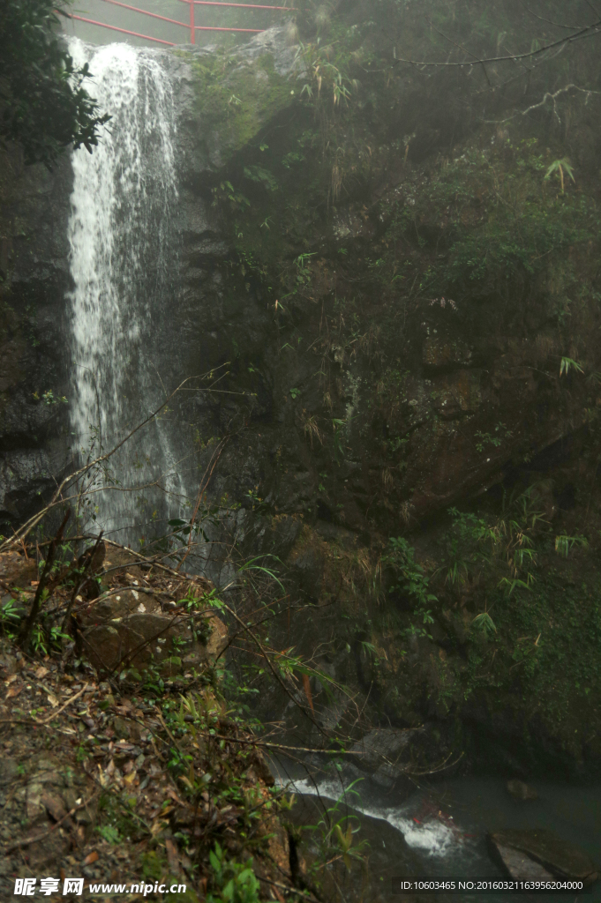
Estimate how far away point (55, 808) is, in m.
2.910
